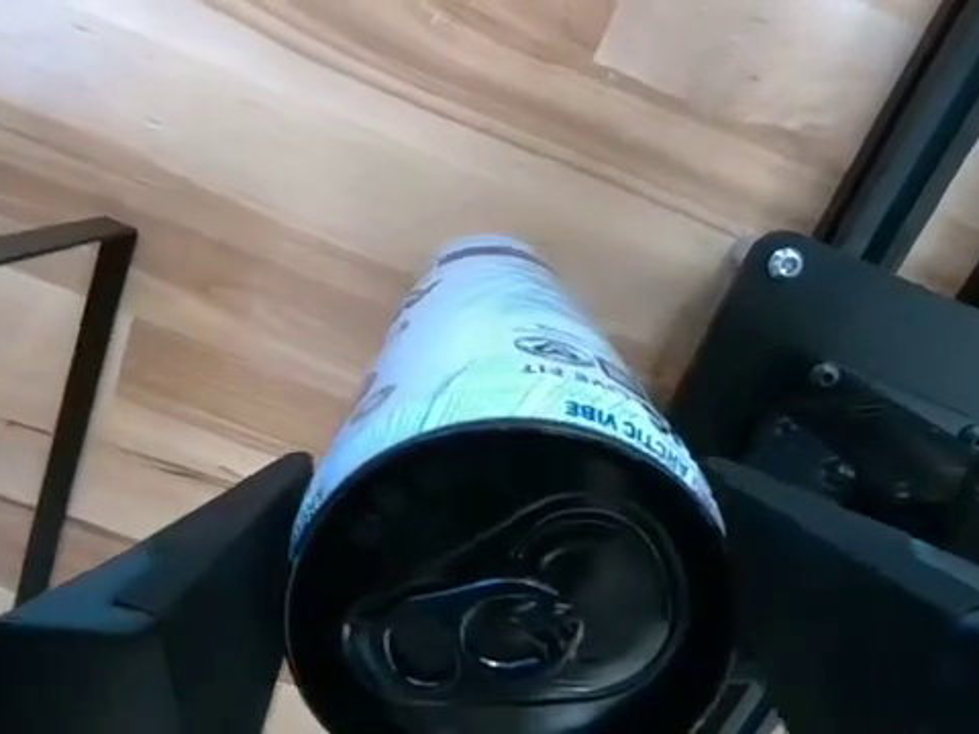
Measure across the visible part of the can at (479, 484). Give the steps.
Real size ~ 5.2 cm
Opposite edges: (311, 484), (706, 484)
Size in the image = 706 - 311 = 395 px
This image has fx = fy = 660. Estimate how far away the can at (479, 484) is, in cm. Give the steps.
Distance from the camera = focal length * real size / size in the image = 660 * 5.2 / 395 = 8.7 cm
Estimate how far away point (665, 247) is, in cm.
22.4
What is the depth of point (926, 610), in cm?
6.2
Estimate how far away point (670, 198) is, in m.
0.219
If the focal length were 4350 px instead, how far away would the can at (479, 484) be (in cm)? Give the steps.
Distance from the camera = focal length * real size / size in the image = 4350 * 5.2 / 395 = 57.3 cm
